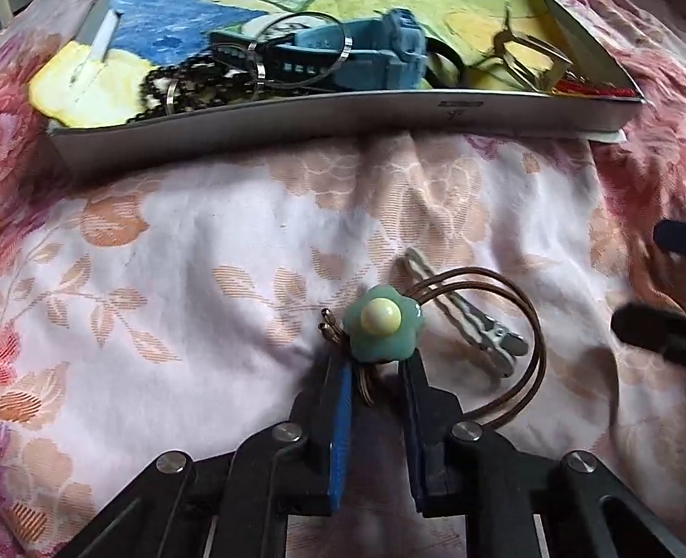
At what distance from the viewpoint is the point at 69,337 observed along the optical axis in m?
0.105

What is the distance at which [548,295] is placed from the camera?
13.8 centimetres

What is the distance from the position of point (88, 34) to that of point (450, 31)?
0.240 meters

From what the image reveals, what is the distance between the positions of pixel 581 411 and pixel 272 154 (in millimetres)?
156

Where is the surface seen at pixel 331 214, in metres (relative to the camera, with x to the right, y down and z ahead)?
(-0.004, -0.024, 0.142)

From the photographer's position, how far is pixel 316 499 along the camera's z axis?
0.066m

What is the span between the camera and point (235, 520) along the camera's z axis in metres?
0.053

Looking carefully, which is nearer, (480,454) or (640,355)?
(480,454)

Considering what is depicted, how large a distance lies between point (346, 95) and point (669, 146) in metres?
0.224

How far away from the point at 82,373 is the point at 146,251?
0.162 ft

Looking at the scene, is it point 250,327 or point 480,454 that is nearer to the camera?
point 480,454

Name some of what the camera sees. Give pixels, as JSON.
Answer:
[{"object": "flower hair tie", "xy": [384, 330]}]

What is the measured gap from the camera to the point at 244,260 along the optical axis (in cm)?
12.8

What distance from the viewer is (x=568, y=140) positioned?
0.197 meters

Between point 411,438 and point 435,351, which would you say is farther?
point 435,351

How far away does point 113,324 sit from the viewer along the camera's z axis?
0.112m

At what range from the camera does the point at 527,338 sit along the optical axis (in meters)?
0.126

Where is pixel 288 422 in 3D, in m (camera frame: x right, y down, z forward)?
(-0.013, 0.033, 0.082)
